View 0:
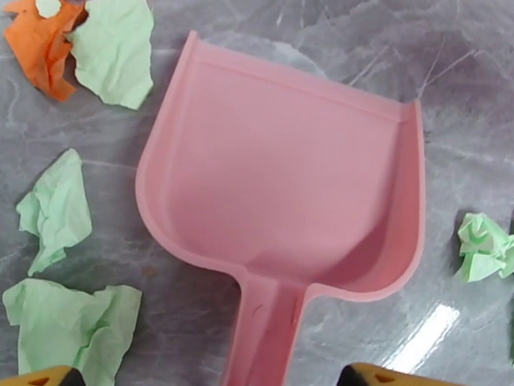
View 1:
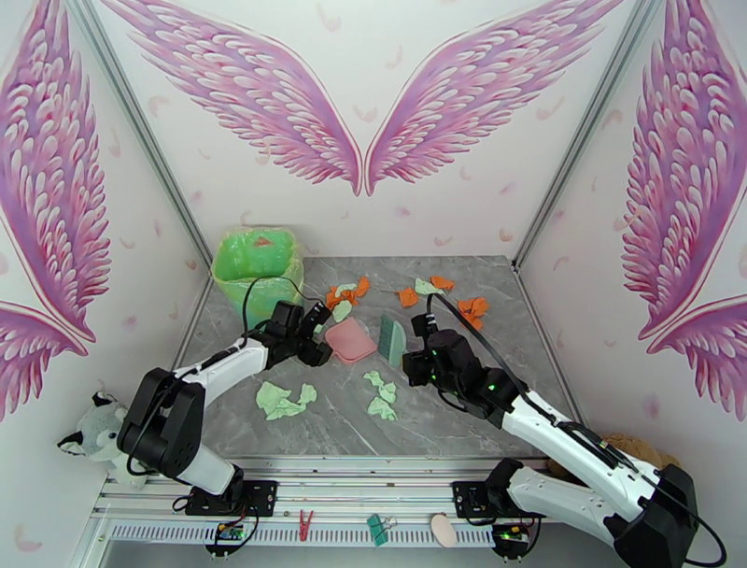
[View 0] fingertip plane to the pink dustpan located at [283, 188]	4 in
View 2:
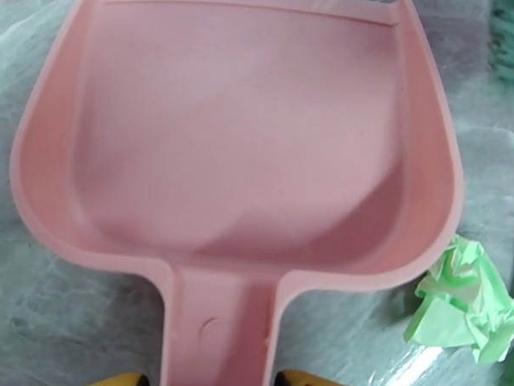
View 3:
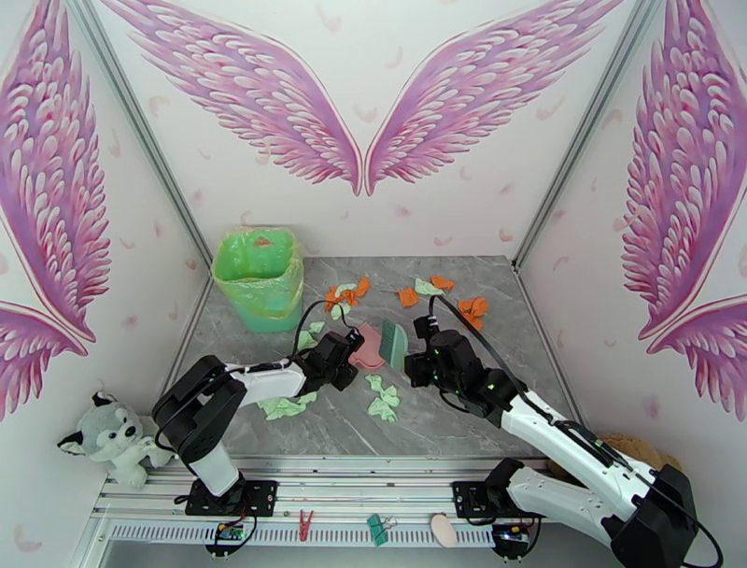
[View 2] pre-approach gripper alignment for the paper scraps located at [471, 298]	3 in to the right and 1 in up
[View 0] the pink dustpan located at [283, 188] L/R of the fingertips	Right
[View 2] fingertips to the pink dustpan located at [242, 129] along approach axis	2 in
